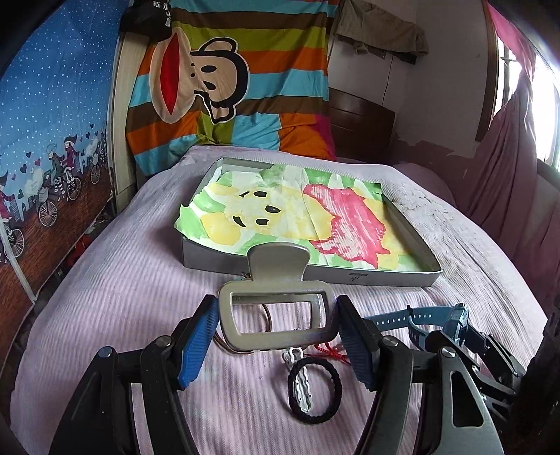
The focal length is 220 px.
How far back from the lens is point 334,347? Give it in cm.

17.4 centimetres

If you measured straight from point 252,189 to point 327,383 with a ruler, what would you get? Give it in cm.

30.1 centimetres

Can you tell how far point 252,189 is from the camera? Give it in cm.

35.1 centimetres

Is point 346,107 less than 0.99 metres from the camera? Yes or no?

no

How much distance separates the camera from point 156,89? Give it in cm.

85.4 centimetres

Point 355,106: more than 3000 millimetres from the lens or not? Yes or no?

no

